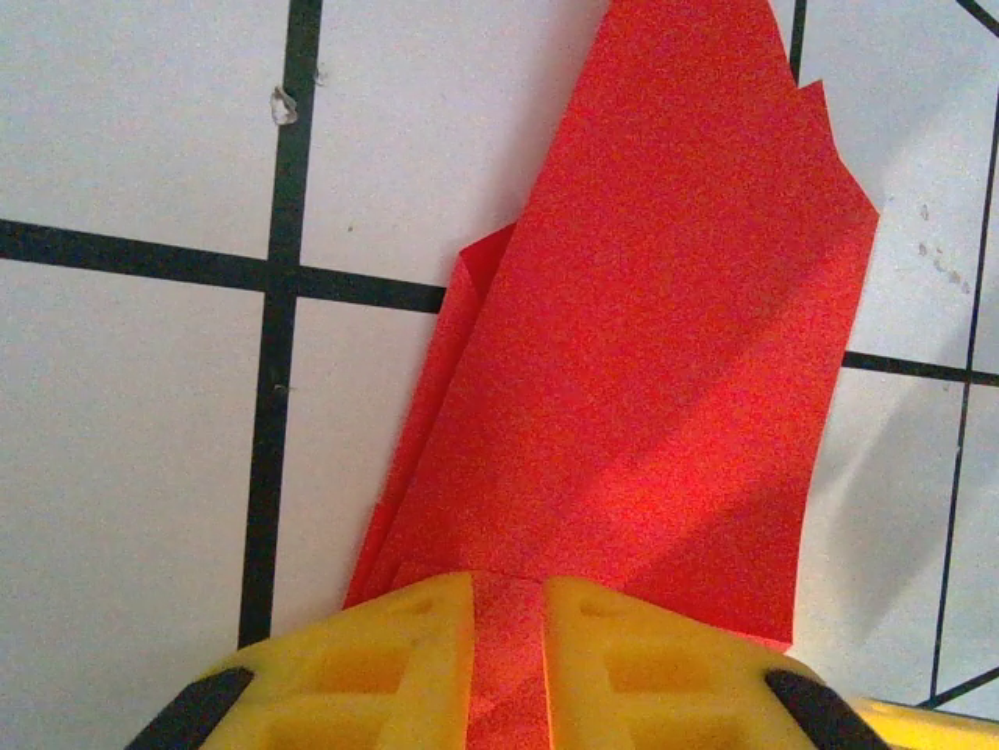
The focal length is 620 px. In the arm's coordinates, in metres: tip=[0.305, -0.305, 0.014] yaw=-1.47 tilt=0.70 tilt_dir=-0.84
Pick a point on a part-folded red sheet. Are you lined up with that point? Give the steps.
Part-folded red sheet: at (656, 360)
Where the gripper would land if it went straight down: (495, 597)
Gap right in the image ≈ 0.033 m
Gap up in the image ≈ 0.036 m
Image right, in the arm's axes = (cos(yaw), sin(yaw)) = (cos(-1.47), sin(-1.47)) = (0.101, -0.995)
Image up, in the arm's axes = (-sin(yaw), cos(yaw)) = (0.995, 0.101)
Move = gap right * image right + gap up * image up = 0.033 * (0.101, -0.995) + 0.036 * (0.995, 0.101) = (0.039, -0.029) m
Goal = tip + move = (0.305, -0.305) + (0.039, -0.029) = (0.344, -0.334) m
Distance to move = sqrt(0.039^2 + (-0.029)^2) = 0.049 m
Lined up (within 0.02 m)? 0.049 >= 0.02, so no
